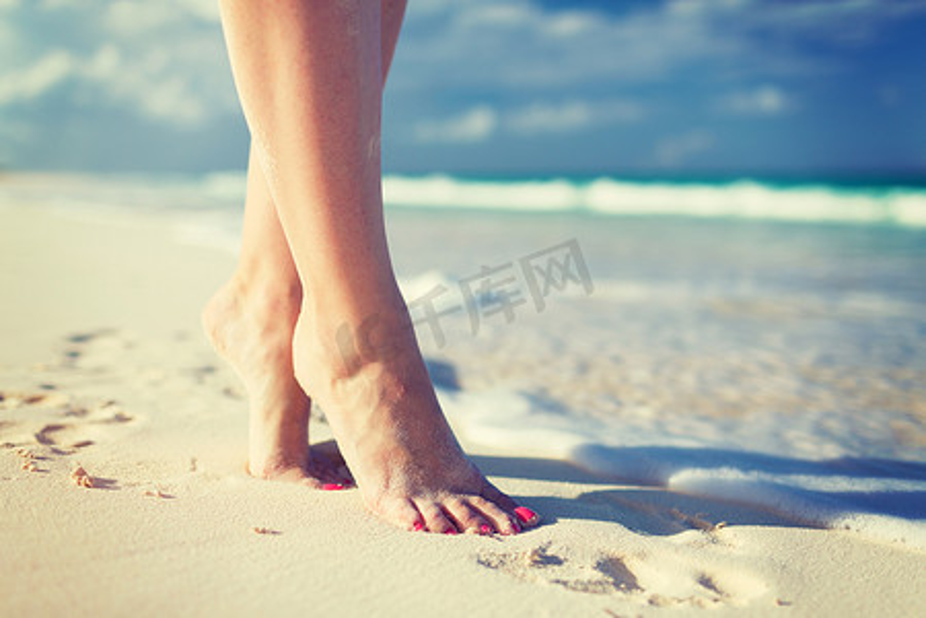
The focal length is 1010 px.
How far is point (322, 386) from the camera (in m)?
0.809
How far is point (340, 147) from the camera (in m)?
0.738
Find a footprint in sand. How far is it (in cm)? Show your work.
Location: (628, 575)
Edge pixels: (478, 559), (764, 592)
Span in pixels = sqrt((764 - 478)^2 + (592 - 559)^2) = 288 px
Physical span: about 20.0 cm
Depth = focal length * physical span / span in pixels = 1010 * 20.0 / 288 = 70.1 cm
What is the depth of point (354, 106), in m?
0.741
